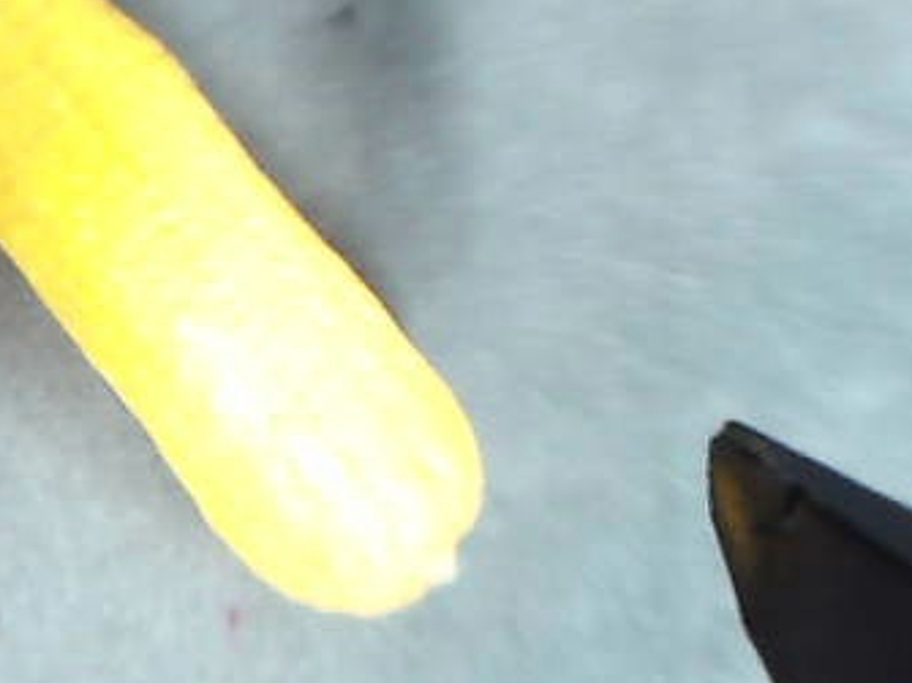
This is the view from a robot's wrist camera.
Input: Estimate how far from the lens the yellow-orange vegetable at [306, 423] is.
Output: 18.2 cm.
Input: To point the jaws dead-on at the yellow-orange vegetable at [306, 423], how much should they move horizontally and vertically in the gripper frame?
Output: Right: 0.1 cm; down: 2.0 cm.
